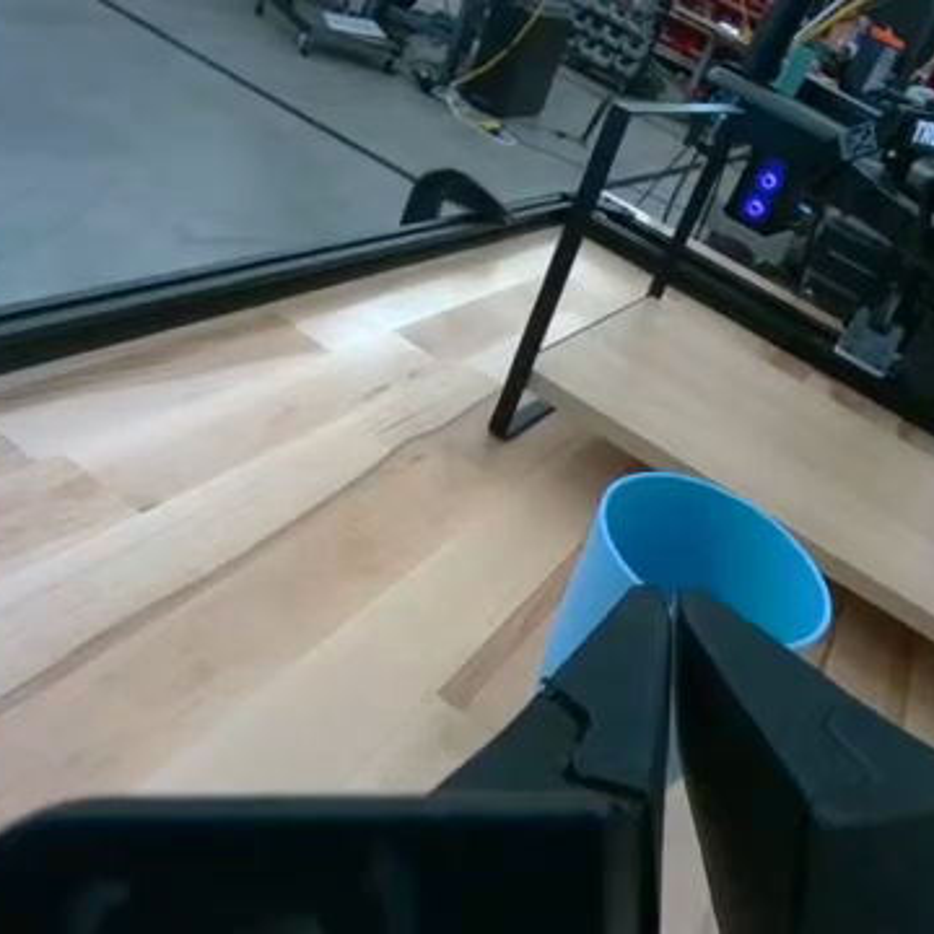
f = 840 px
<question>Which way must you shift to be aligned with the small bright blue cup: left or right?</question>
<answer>Right.</answer>
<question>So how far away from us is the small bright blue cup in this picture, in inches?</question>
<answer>10.9 inches.</answer>
